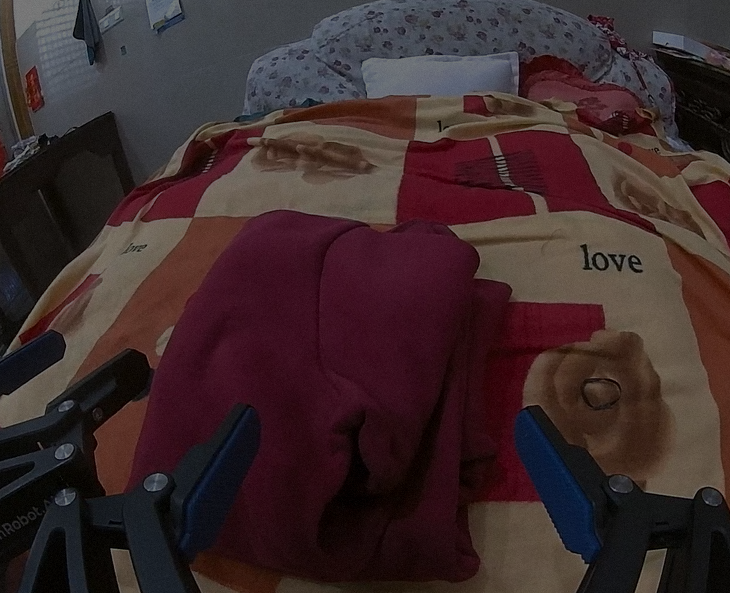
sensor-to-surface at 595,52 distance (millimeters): 691
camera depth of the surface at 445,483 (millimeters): 131
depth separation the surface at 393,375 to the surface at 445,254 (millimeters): 47
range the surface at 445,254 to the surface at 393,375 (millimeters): 83
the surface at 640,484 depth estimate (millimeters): 135
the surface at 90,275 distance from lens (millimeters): 404
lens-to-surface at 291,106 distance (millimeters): 917
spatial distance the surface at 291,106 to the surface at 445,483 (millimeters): 1034
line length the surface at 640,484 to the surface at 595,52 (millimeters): 1106
